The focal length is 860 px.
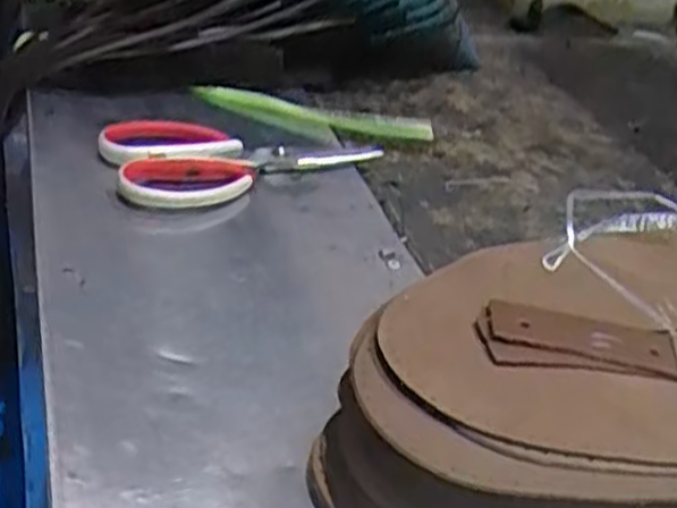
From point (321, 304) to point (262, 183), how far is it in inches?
5.04

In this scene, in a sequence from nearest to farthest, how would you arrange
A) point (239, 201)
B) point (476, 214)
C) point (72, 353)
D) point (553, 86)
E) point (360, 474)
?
point (360, 474), point (72, 353), point (239, 201), point (476, 214), point (553, 86)

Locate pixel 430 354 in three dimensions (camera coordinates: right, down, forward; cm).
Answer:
(4.0, 4.4, 37.6)

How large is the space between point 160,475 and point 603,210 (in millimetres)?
294

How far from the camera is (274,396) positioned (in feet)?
1.460

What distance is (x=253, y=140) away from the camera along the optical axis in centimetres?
60.5

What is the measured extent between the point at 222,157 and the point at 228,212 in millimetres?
38

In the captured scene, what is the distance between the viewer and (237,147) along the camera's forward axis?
1.954 feet

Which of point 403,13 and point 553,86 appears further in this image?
point 553,86

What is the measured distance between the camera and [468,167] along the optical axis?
0.701 meters

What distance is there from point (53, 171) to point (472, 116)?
37.7cm

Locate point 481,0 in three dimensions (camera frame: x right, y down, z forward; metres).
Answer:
(0.172, -0.306, 1.045)

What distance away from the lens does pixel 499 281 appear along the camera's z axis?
0.427 m

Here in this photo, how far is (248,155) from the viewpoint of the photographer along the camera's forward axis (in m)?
0.600

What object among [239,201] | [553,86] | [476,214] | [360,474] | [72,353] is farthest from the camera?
[553,86]

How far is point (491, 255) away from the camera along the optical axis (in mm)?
446

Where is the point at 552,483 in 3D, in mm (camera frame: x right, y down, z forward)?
(80, 86, 325)

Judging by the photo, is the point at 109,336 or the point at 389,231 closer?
the point at 109,336

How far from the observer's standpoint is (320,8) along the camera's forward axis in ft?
2.080

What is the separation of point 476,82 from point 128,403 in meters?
0.536

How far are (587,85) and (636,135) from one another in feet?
0.317

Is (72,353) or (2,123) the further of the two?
(2,123)

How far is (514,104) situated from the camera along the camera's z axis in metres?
0.818
